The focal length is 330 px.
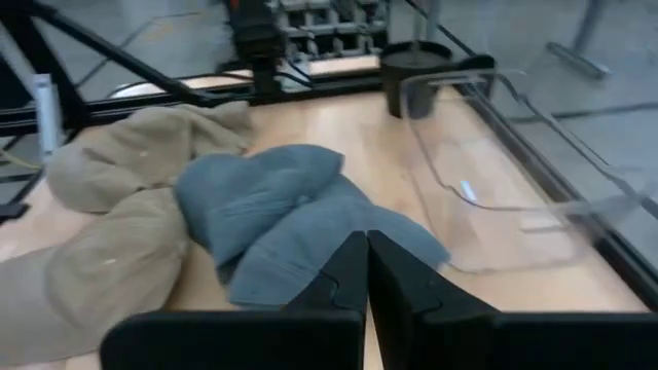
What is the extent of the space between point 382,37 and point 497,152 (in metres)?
1.859

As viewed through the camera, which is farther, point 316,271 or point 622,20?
point 622,20

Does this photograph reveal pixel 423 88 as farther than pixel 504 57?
No

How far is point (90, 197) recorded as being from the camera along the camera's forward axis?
1.402 feet

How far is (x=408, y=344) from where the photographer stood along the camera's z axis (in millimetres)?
63

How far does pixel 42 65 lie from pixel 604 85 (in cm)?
274.7

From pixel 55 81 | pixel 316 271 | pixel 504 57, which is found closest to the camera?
pixel 316 271

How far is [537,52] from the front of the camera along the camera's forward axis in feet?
8.363

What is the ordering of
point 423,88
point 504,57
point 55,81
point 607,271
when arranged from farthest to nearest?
point 504,57 → point 55,81 → point 423,88 → point 607,271

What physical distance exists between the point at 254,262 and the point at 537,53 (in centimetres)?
299.9

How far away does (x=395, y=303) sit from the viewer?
0.231ft

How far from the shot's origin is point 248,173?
0.369m

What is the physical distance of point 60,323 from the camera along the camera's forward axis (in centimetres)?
29.6

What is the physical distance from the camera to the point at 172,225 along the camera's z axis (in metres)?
0.343

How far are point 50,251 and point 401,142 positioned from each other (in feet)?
1.507

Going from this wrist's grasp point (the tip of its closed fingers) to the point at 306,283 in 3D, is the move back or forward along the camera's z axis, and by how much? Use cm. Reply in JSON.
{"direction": "forward", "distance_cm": 15.8}

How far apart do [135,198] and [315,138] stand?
0.279m

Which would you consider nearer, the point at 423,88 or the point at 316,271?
the point at 316,271

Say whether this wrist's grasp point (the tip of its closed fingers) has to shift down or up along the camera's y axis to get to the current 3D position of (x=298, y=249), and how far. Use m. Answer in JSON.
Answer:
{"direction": "down", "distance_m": 0.034}

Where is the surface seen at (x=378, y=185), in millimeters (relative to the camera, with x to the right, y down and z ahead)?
(65, 0, 449)

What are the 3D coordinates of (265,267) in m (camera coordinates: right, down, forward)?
(-0.053, 0.068, 0.273)

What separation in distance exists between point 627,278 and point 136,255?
459 millimetres

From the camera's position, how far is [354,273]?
0.241ft

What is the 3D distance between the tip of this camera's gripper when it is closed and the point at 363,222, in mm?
179

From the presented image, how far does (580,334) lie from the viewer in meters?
0.034

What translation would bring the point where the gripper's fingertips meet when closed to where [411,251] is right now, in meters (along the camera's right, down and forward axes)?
(0.059, 0.038, 0.174)

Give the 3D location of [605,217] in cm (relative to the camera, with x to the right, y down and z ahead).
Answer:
(30.3, 3.5, 36.2)
